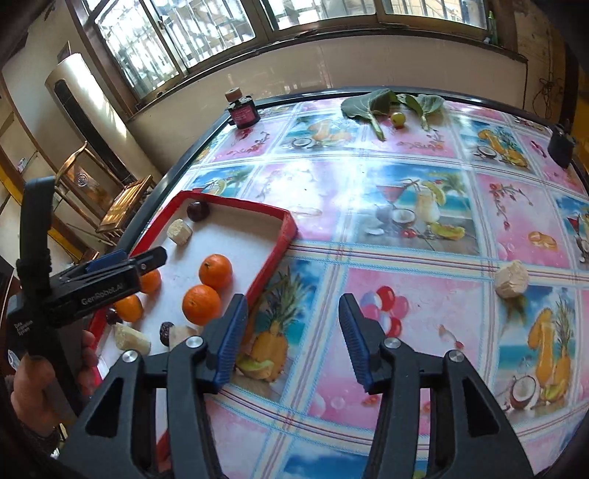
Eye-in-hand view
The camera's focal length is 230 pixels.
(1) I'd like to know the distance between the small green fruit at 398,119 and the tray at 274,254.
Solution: Roughly 26.4 centimeters.
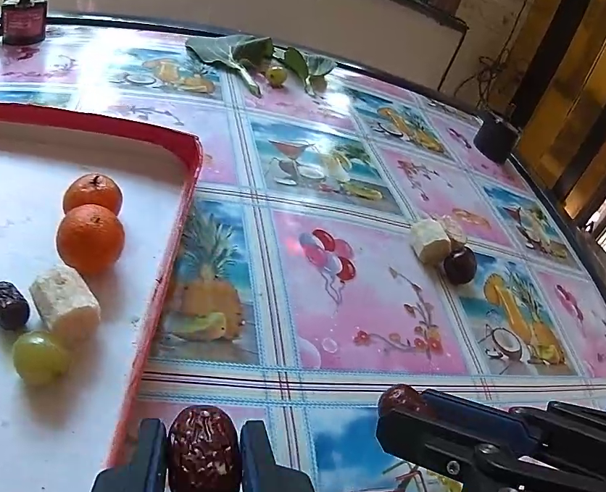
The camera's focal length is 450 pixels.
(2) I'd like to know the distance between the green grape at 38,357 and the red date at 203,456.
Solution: Roughly 9.2 centimeters.
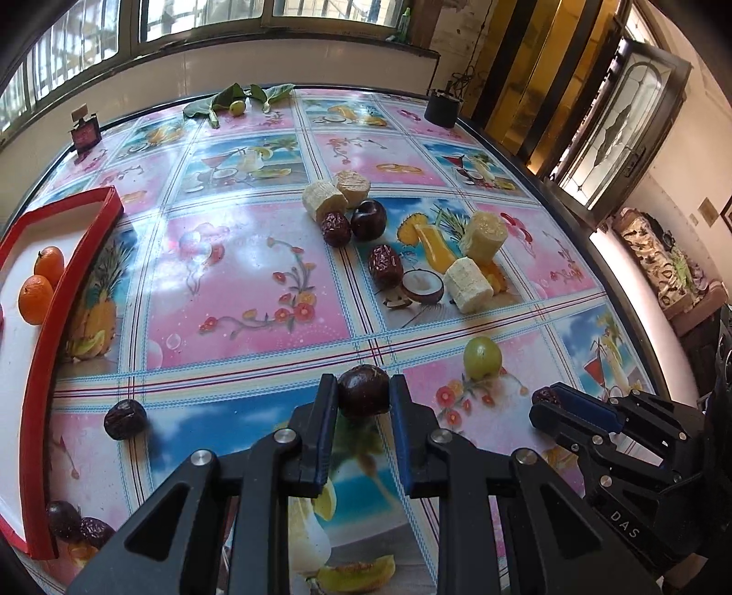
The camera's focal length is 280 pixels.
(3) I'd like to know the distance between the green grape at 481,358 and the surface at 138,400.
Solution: Roughly 18.5 centimeters.
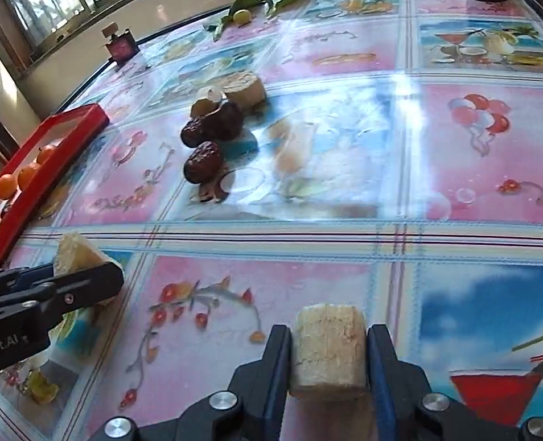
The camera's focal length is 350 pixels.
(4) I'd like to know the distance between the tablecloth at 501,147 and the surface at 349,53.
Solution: Roughly 16.8 centimeters.
